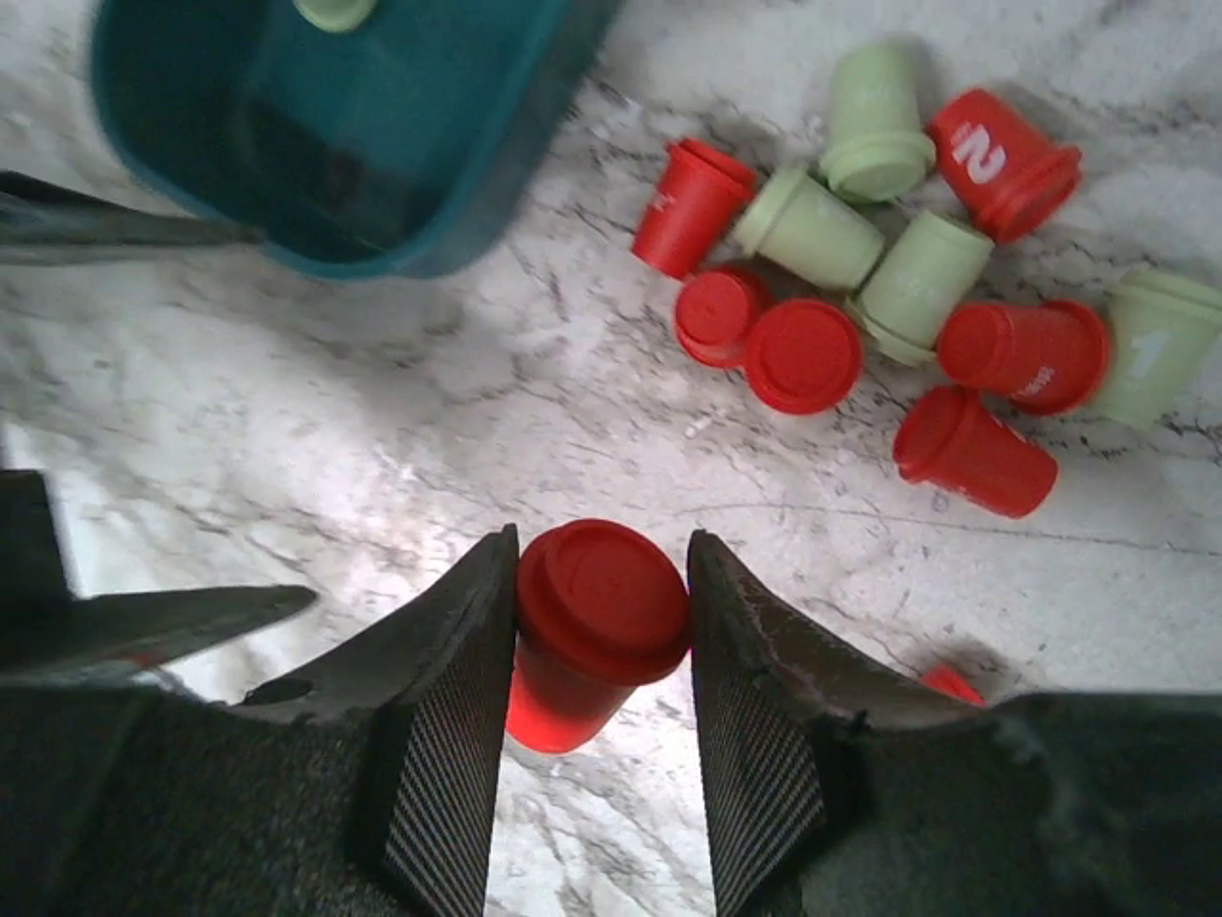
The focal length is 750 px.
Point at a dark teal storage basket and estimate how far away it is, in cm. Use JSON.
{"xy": [384, 144], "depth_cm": 30.5}
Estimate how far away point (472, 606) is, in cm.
10.2
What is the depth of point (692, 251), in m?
0.259
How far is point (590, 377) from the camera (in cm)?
29.3
